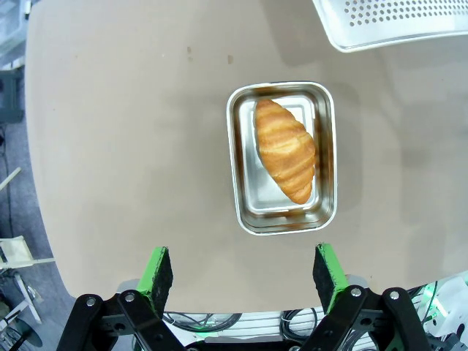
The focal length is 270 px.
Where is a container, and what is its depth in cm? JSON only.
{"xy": [265, 211], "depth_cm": 38.3}
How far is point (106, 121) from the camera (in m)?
0.364
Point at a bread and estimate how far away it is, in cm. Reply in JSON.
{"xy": [287, 146], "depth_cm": 31.3}
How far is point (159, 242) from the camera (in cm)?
40.5
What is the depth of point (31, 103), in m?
0.362
